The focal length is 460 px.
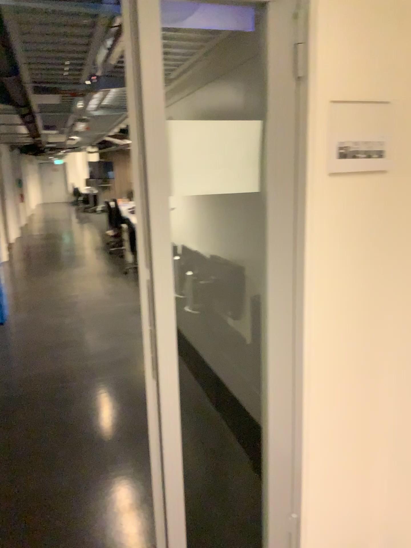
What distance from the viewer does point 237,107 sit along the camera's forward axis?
2.88 m

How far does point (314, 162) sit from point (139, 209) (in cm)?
56

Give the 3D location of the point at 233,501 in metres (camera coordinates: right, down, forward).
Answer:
(0.13, 1.09, 2.15)

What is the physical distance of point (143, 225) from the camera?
1.32 meters

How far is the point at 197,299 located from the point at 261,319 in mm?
1502

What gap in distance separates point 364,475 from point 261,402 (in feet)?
1.78

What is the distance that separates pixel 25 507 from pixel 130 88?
6.34 feet

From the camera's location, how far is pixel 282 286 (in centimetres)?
151

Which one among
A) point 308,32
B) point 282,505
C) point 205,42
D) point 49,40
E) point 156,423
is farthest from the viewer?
point 205,42

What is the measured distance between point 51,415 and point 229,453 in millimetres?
1201

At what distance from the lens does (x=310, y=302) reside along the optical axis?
152 cm

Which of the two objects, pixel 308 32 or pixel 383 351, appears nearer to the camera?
pixel 308 32

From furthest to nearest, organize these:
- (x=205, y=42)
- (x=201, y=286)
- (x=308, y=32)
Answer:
(x=201, y=286) → (x=205, y=42) → (x=308, y=32)

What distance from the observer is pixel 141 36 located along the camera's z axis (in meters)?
1.23

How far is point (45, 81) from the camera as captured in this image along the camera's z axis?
2.91 m

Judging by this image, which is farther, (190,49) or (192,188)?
(190,49)

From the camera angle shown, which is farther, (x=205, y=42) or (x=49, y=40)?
(x=205, y=42)

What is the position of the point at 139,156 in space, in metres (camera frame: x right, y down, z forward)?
(-0.19, -0.32, 1.31)

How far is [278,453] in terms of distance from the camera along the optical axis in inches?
62.8

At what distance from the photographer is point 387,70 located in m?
1.37

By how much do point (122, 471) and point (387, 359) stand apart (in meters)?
1.52

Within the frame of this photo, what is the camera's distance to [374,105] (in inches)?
54.6

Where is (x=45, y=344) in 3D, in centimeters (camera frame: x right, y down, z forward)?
(-141, 68, 404)
